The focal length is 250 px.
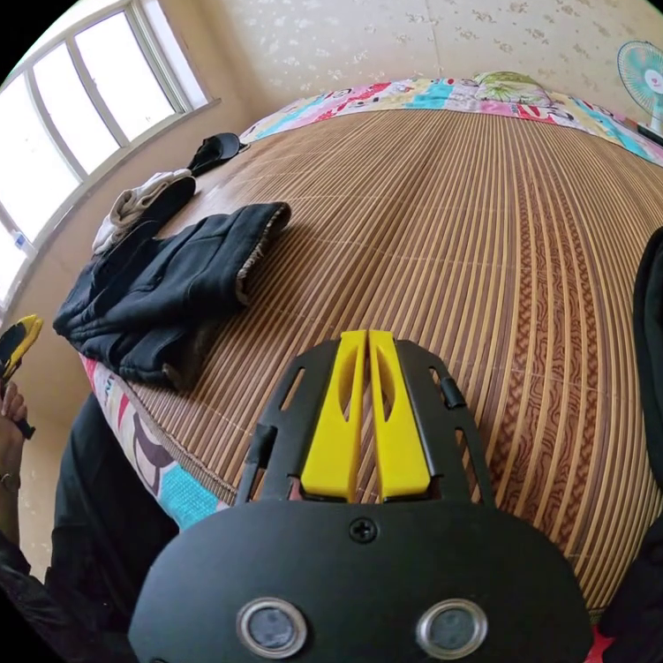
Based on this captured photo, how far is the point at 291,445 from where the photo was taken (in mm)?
69

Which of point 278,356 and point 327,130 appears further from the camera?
point 327,130

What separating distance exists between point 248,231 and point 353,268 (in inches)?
4.45

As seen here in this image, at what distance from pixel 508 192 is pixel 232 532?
333 mm

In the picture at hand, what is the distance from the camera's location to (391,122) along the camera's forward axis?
0.433m

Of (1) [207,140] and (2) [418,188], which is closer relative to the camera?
(2) [418,188]

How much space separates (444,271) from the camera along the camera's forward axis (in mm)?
174

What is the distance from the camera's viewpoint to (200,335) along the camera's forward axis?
0.211 m

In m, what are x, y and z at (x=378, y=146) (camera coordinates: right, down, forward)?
(0.070, -0.322, 0.356)

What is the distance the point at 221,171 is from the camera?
65.2 cm

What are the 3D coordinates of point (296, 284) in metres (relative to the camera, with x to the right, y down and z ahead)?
(-0.031, -0.041, 0.215)

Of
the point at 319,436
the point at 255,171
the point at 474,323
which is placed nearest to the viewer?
the point at 319,436

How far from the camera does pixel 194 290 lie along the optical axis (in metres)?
0.203

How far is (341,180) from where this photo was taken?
30.8cm

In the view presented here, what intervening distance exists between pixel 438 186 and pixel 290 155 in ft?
1.246

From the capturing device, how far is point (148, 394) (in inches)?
8.22

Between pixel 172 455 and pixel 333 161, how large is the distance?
450mm

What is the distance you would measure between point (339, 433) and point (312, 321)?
0.402ft

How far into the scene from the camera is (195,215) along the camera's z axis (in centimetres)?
47.8

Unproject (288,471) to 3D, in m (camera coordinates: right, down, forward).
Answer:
(-0.013, 0.038, 0.062)

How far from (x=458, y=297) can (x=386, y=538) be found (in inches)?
6.17

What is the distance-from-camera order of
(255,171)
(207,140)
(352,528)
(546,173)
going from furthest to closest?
1. (207,140)
2. (255,171)
3. (546,173)
4. (352,528)

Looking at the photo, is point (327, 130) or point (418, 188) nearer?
point (418, 188)
